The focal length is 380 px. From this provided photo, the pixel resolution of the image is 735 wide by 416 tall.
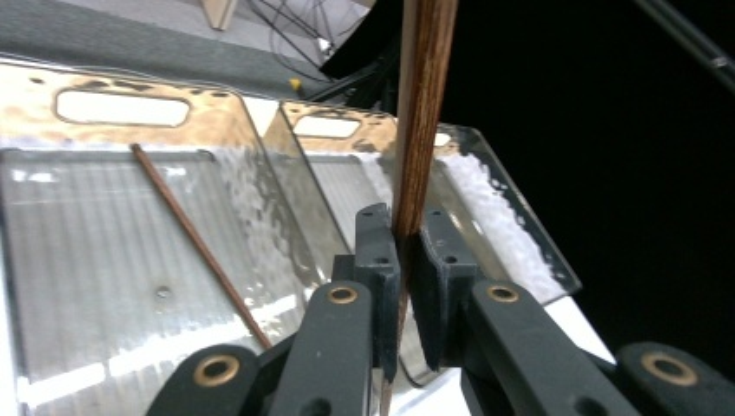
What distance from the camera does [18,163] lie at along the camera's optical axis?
254 mm

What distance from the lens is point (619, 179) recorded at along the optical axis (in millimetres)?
1034

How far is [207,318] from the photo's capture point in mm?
267

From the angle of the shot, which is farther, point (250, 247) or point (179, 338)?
point (250, 247)

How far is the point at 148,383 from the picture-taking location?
0.742ft

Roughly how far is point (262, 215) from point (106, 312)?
0.120 metres

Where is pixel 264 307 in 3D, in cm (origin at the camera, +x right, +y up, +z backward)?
(-7.9, -7.9, -29.5)

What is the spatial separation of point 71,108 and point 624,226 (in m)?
1.224

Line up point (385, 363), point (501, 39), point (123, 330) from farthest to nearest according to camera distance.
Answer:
point (501, 39), point (123, 330), point (385, 363)

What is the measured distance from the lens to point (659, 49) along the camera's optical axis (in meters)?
0.940

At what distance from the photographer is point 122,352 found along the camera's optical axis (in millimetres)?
227

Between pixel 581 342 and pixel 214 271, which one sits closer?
pixel 214 271

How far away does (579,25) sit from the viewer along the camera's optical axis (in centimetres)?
104.4

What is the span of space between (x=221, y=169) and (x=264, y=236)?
0.292ft

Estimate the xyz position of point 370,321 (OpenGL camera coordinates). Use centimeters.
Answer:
(0.1, -1.9, -6.4)

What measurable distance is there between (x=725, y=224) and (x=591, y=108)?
0.424 meters

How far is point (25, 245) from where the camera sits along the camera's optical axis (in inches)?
9.07
